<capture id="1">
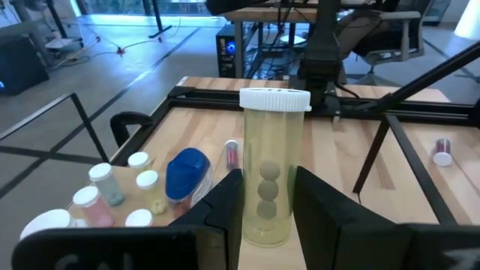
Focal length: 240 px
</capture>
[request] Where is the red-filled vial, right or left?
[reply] Right
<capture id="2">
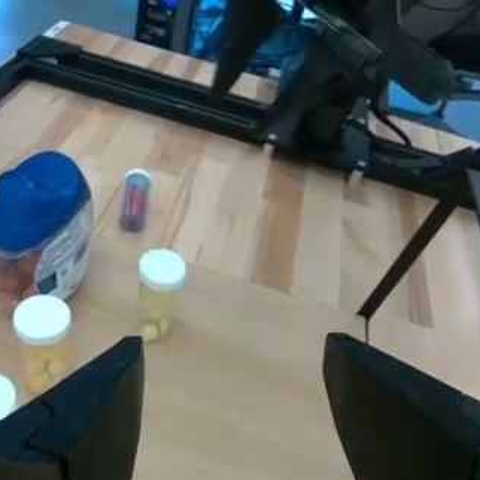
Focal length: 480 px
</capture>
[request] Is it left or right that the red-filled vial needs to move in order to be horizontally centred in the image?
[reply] Right
